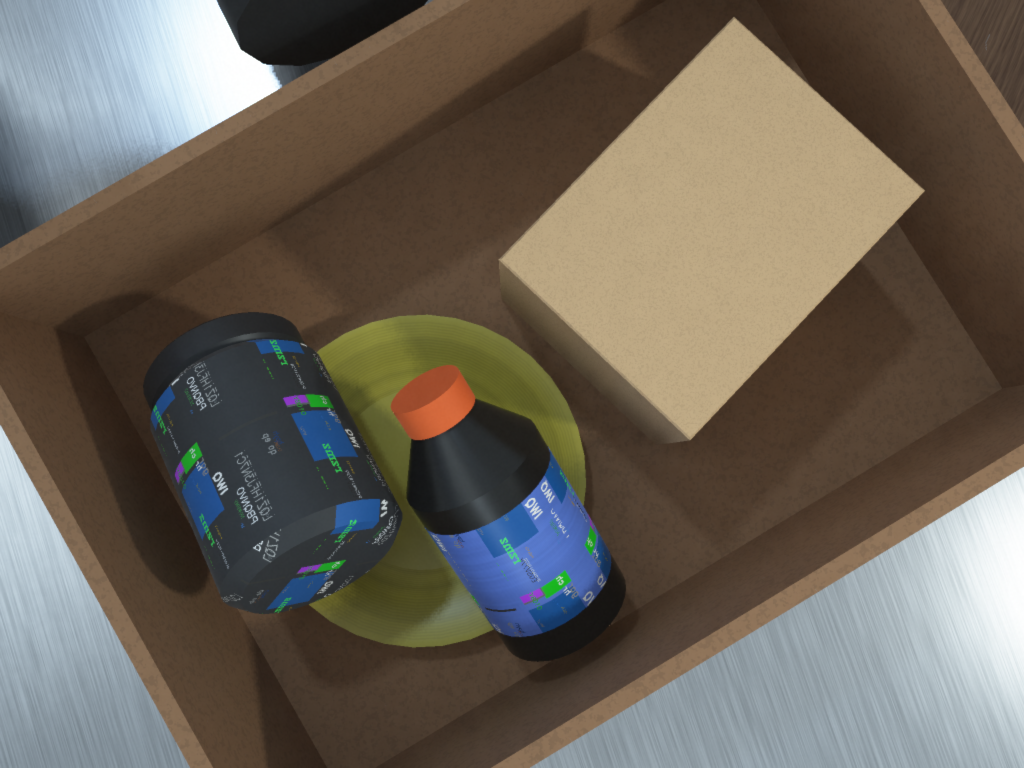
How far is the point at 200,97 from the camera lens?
0.508 metres

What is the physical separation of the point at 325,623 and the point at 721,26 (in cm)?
34.7

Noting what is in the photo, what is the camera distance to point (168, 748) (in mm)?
483

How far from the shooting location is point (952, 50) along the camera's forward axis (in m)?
0.385

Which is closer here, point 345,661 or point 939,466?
point 939,466

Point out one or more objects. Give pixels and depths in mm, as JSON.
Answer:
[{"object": "box", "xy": [703, 236], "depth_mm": 400}, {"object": "jar", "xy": [267, 463], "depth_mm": 383}]

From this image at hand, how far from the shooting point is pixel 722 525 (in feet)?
1.597

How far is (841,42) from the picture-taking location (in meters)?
0.455

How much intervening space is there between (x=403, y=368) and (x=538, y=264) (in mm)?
111

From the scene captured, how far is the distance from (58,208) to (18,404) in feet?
0.523

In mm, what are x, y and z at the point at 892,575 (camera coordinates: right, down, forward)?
(181, 91, 489)

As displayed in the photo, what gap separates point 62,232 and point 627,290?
0.213 metres

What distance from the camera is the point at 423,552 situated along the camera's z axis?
1.582 ft

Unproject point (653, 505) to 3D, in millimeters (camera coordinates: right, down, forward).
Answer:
(67, 58, 488)

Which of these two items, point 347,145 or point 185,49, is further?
point 185,49

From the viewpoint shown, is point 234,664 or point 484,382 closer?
point 234,664

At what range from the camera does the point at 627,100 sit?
0.503m

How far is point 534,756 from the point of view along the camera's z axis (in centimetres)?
36.4
